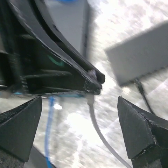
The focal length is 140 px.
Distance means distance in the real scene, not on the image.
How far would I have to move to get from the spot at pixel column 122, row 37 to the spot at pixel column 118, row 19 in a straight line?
approximately 6.0 centimetres
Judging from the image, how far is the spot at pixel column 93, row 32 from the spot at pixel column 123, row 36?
approximately 9.1 centimetres
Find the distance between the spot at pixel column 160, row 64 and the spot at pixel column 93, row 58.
approximately 16.9 centimetres
